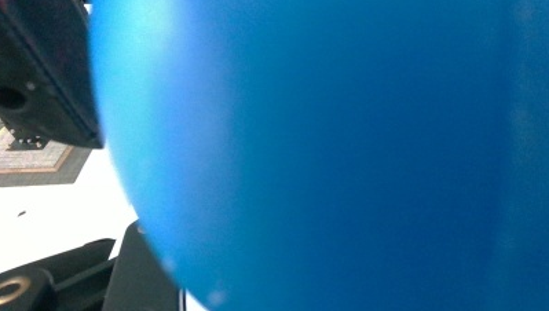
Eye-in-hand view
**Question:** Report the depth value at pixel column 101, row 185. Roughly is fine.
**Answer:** ~126 centimeters.

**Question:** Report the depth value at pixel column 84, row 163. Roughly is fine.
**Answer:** ~135 centimeters.

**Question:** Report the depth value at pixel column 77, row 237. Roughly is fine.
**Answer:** ~108 centimeters.

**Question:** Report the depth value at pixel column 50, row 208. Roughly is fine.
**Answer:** ~117 centimeters.

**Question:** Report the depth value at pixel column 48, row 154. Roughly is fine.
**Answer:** ~139 centimeters.

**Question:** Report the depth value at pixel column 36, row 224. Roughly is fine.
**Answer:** ~112 centimeters.

